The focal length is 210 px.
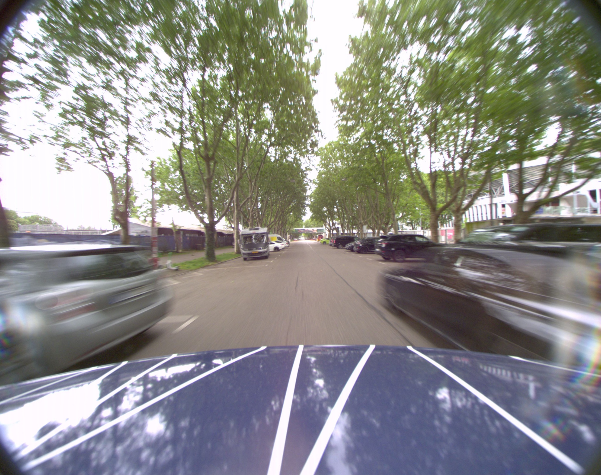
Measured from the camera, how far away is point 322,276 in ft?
30.1

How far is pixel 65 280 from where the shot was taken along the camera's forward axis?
7.70ft

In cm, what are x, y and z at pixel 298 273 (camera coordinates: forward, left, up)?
(1011, 16, -162)

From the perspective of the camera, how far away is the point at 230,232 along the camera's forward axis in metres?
56.1

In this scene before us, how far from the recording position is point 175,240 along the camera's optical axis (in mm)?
24059

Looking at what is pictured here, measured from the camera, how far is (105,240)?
16.6 m

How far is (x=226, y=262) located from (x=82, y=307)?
630 inches

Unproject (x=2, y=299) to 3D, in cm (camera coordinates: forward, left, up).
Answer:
(211, 299, -59)

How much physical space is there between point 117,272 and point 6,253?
13.6m

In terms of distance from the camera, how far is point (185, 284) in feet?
30.0

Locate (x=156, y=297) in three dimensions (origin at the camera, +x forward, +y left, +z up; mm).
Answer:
(3422, 2357, -934)

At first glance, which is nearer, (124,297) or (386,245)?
(124,297)

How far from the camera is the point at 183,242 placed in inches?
1084

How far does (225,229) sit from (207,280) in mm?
57407

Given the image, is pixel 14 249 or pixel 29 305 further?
pixel 14 249

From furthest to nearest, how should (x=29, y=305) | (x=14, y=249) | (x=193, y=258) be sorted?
1. (x=193, y=258)
2. (x=14, y=249)
3. (x=29, y=305)

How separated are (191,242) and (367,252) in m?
23.5

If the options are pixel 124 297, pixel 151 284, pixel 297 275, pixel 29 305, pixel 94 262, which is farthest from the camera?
pixel 297 275

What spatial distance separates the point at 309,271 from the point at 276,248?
709 inches

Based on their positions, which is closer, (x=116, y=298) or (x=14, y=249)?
(x=116, y=298)

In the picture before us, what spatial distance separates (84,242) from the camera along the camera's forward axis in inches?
593

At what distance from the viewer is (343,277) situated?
8.88 meters

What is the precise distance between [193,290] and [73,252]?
522 inches
